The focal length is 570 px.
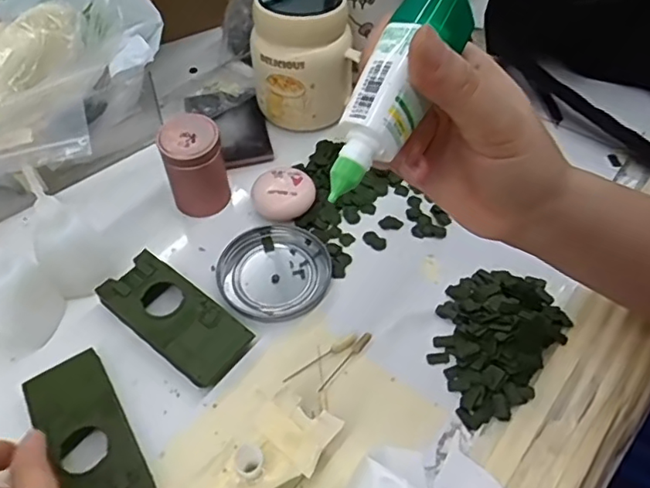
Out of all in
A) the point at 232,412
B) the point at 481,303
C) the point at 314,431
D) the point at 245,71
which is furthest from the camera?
the point at 245,71

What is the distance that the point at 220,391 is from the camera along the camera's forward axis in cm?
36.0

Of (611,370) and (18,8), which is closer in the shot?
(611,370)

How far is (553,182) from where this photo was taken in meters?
0.257

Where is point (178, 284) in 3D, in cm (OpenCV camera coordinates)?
(-10.0, 2.8, 39.1)

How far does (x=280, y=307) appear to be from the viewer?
39.8 centimetres

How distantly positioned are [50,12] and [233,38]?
8.43 inches

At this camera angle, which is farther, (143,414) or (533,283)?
(533,283)

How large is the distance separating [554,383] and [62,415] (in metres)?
0.290

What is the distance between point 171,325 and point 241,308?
4.8 centimetres

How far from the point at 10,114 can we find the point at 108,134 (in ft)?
0.284

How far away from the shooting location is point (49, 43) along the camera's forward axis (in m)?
0.402

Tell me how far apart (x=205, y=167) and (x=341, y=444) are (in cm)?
22.0

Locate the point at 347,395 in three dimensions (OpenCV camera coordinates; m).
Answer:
(0.014, 0.093, 0.359)

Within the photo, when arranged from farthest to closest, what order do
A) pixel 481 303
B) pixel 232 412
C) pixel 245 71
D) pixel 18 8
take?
pixel 245 71
pixel 18 8
pixel 481 303
pixel 232 412

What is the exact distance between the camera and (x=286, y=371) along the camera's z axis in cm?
36.9

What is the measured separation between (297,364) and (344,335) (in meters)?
0.037

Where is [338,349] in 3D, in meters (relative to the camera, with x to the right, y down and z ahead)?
(0.009, 0.068, 0.377)

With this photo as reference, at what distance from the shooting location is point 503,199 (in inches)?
10.21

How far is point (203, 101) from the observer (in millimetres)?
531

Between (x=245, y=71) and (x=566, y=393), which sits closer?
(x=566, y=393)

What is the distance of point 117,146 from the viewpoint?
48.2 cm

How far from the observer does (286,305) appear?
0.399 m
